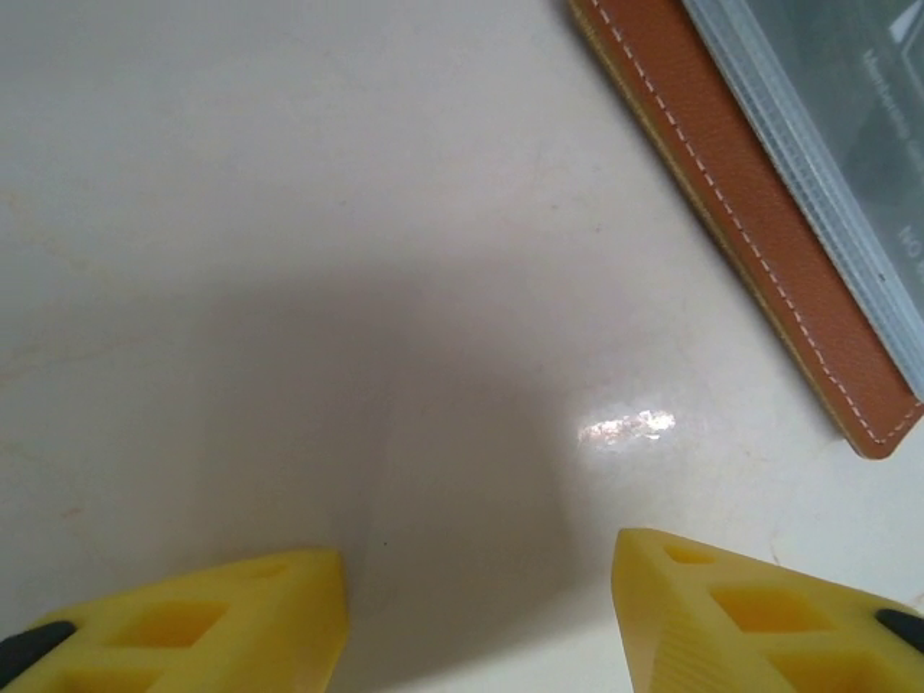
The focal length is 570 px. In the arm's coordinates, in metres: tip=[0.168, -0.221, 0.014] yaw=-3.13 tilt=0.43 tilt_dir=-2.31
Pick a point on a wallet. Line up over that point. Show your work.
Wallet: pixel (646, 42)
Where the gripper would land: (469, 553)
Gap right in the image ≈ 0.025 m
Gap up in the image ≈ 0.080 m
Image right, in the arm's axes = (cos(yaw), sin(yaw)) = (cos(-3.13), sin(-3.13)) = (-1.000, -0.012)
Image up, in the arm's axes = (-sin(yaw), cos(yaw)) = (0.012, -1.000)
Move = gap right × image right + gap up × image up = 0.025 × (-1.000, -0.012) + 0.080 × (0.012, -1.000) = (-0.024, -0.080) m
Target = tip + move = (0.168, -0.221) + (-0.024, -0.080) = (0.144, -0.301) m
Distance to move = √((-0.024)² + (-0.080)²) = 0.084 m
Lined up to begin with (within 0.02 m)? 0.084 ≥ 0.02, so no
